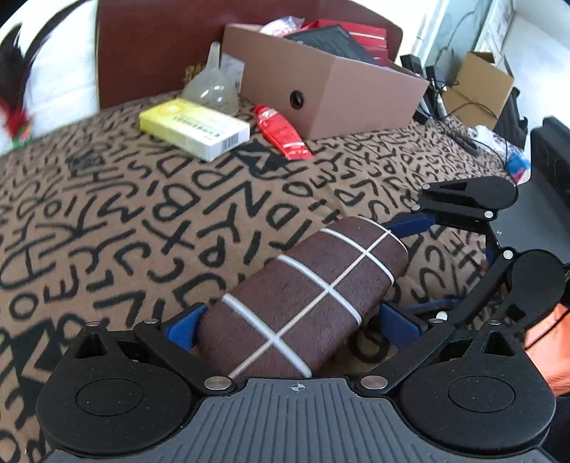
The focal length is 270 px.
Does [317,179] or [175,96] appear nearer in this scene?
[317,179]

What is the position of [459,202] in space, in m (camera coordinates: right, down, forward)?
(0.135, -0.032, 0.188)

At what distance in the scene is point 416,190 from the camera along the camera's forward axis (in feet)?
1.00

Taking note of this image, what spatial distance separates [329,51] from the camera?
11.07 inches

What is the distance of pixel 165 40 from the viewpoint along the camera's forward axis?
29.9 centimetres

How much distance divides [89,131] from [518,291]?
0.45 meters

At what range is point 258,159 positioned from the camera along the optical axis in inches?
10.52

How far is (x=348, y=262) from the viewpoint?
5.87 inches

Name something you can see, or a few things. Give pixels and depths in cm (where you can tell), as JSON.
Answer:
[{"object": "tan cloth", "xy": [107, 221], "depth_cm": 17.1}, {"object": "brown glasses case", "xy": [303, 299]}, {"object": "red tube", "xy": [283, 132], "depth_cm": 30.2}, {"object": "plain brown cardboard box", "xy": [342, 96], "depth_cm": 29.7}]

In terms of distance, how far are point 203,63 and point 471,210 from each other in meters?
0.47

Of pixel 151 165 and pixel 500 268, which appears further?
pixel 151 165

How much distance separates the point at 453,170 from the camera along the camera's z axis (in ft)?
1.32

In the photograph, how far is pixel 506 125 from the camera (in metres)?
1.45

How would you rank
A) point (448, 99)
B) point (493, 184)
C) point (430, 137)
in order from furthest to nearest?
point (448, 99) → point (430, 137) → point (493, 184)

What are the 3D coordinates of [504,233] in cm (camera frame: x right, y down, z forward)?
(14.4, -0.6, 14.3)

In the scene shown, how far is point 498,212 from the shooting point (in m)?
0.16

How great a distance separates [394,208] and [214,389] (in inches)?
9.91

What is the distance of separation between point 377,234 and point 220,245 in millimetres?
110
